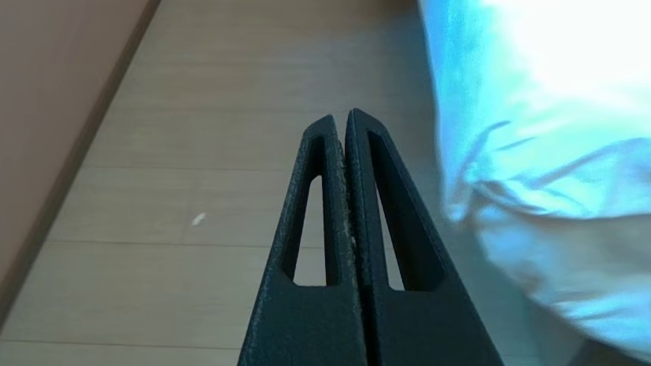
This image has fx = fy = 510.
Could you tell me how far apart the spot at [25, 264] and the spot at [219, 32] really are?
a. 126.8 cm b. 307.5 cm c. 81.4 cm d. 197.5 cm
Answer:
c. 81.4 cm
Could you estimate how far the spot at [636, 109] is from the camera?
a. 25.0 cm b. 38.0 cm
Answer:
b. 38.0 cm
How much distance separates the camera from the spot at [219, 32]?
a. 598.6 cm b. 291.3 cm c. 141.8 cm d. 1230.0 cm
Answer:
c. 141.8 cm
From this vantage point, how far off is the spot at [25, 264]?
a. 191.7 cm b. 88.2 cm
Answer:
b. 88.2 cm
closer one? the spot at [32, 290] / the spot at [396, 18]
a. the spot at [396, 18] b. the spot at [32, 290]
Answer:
b. the spot at [32, 290]
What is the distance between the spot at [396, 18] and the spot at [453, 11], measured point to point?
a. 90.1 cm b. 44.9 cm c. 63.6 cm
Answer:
a. 90.1 cm
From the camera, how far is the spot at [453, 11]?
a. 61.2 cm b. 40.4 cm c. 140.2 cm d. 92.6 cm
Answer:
a. 61.2 cm
